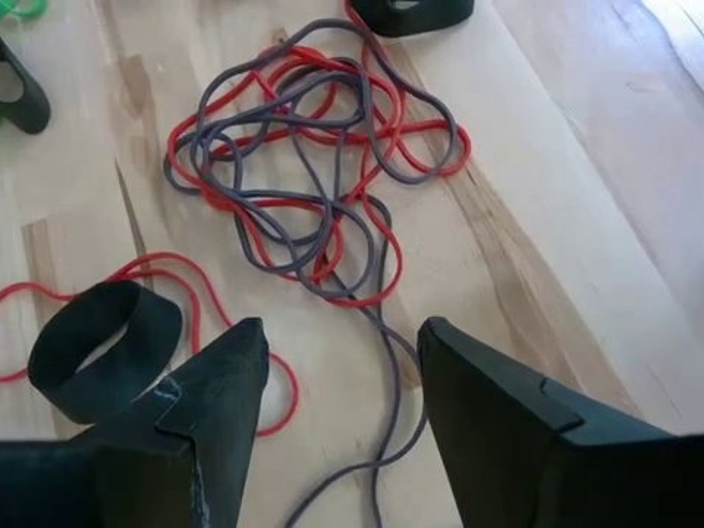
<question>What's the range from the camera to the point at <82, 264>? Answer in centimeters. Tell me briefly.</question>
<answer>Relative to the camera, the point at <82, 264> sits at a depth of 17cm.</answer>
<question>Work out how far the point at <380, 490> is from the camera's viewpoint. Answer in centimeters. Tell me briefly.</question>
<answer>The point at <380, 490> lies at roughly 15cm from the camera.</answer>
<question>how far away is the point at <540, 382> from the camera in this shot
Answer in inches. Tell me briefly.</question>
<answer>The point at <540, 382> lies at roughly 3in from the camera.</answer>
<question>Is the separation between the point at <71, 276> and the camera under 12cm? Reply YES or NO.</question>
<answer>NO</answer>
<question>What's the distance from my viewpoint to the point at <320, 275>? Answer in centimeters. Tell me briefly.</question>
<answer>Measured from the camera, the point at <320, 275> is 17cm away.</answer>
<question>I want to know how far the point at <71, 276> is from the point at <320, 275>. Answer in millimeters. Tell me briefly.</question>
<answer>The distance from the point at <71, 276> to the point at <320, 275> is 96mm.</answer>
